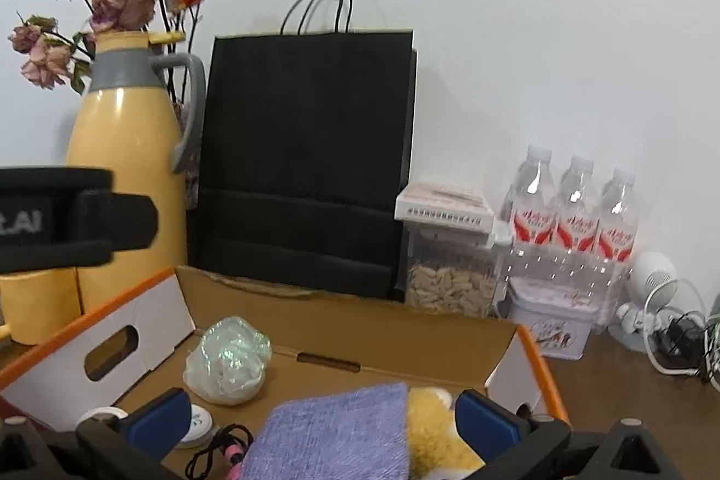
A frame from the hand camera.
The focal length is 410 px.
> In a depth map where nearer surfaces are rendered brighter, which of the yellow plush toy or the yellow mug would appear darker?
The yellow mug.
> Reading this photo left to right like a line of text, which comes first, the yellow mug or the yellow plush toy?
The yellow mug.
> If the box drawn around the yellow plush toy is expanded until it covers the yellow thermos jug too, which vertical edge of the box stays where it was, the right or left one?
Right.
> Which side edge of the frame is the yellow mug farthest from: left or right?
Right.
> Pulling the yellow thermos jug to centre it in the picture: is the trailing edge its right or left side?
Left.
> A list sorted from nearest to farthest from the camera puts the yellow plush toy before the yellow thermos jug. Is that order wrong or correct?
Correct.
